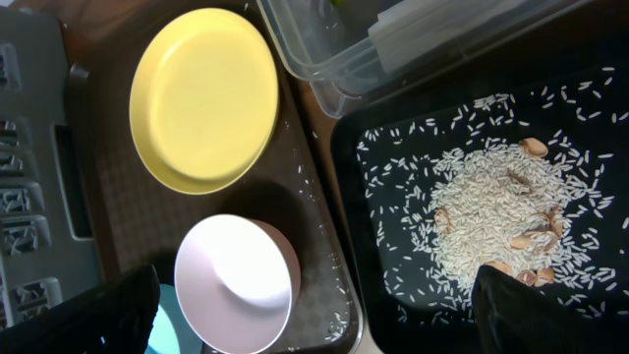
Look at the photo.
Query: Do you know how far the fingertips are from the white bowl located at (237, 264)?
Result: 23.7 centimeters
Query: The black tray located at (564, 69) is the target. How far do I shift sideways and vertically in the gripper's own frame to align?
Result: right 17.2 centimeters and up 4.8 centimeters
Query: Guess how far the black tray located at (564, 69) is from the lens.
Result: 21.6 centimeters
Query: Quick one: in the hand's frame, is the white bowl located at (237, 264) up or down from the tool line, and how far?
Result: down 13.8 centimeters
